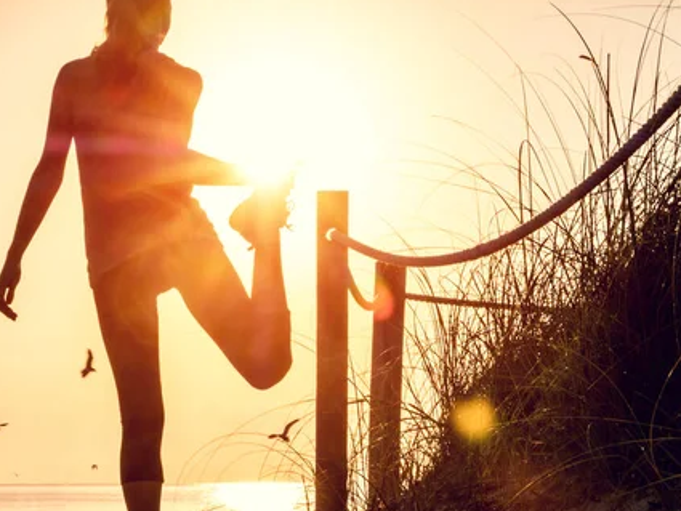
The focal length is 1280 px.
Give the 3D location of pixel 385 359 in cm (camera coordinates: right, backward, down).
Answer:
(20, -562, 46)

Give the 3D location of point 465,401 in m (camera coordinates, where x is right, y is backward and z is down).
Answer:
(0.44, -4.47, 0.51)

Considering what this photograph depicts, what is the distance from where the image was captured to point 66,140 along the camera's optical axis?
4911 mm

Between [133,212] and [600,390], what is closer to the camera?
[600,390]

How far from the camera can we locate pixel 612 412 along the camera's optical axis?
3.54 meters

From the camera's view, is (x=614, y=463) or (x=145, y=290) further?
(x=145, y=290)

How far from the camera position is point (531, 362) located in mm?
4228

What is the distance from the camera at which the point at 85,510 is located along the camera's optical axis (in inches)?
801

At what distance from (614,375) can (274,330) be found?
1.55 metres

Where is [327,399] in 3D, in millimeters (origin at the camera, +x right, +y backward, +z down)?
(-48, -4783, 540)

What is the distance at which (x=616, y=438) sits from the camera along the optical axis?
3574mm

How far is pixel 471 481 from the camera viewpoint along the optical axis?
13.6 feet

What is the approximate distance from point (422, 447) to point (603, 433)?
0.99 metres

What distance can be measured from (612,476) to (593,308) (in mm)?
492

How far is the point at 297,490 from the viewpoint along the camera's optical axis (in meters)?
4.93

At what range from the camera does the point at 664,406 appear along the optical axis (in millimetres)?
3489

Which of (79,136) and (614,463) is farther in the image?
(79,136)

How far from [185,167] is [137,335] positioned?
2.14 feet

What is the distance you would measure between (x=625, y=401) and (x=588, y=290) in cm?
75

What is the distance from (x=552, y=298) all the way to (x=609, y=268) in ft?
1.38

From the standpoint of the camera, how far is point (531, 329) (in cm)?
429
